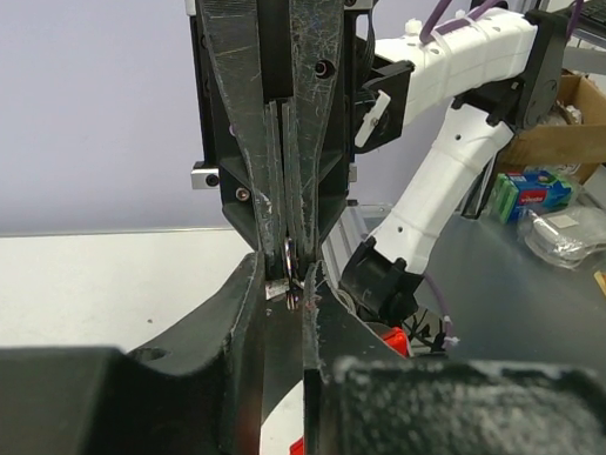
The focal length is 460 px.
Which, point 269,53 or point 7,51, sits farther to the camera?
point 7,51

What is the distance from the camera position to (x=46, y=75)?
654 mm

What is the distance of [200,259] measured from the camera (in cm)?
74.0

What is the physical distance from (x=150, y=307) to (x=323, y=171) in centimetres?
52.6

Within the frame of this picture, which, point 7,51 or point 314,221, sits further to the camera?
point 7,51

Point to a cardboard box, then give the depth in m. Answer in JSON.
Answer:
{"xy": [567, 133], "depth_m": 0.855}

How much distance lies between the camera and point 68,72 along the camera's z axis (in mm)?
656

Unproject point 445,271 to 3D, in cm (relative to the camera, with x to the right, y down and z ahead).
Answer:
(23.0, 7.0, 74.9)

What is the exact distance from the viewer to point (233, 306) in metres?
0.101

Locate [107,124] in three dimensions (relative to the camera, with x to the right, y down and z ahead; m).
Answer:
(-0.305, -0.161, 0.711)

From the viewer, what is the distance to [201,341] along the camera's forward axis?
0.081 meters

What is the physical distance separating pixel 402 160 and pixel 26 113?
0.617m

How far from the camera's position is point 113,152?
74.2 centimetres

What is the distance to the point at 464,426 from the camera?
3.1cm

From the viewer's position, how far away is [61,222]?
81.1cm

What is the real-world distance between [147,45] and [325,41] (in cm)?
56.0

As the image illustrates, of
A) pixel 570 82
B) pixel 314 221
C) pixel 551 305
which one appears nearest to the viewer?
pixel 314 221

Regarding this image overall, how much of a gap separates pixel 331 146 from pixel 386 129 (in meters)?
0.165
